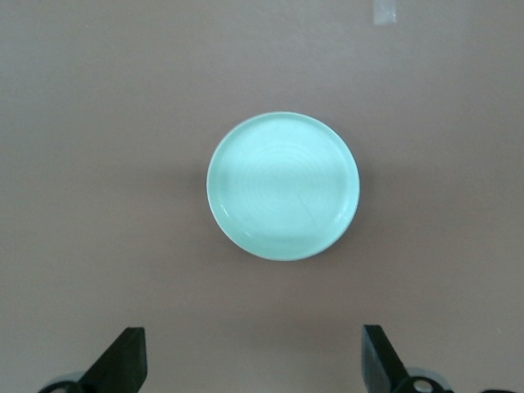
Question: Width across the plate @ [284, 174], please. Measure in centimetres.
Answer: Probably around 18.5 centimeters.

